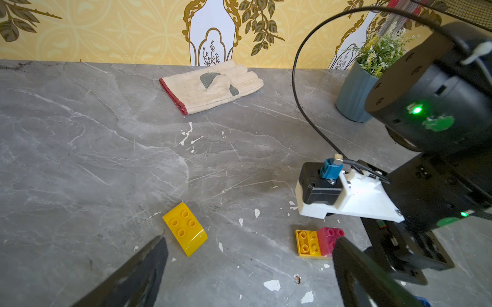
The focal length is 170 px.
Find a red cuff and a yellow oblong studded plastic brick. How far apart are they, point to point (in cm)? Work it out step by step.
Red cuff: at (180, 105), depth ≈ 37.2 cm
Yellow oblong studded plastic brick: at (187, 229), depth ≈ 22.5 cm
Offset in the image plane ≈ 19.9 cm
Depth offset = 37.2 - 22.5 = 14.7 cm
Straight-line distance = √(offset in the image plane² + depth offset²) = √(19.9² + 14.7²) = 24.7 cm
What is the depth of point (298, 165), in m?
0.356
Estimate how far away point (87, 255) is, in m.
0.205
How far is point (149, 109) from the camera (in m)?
0.362
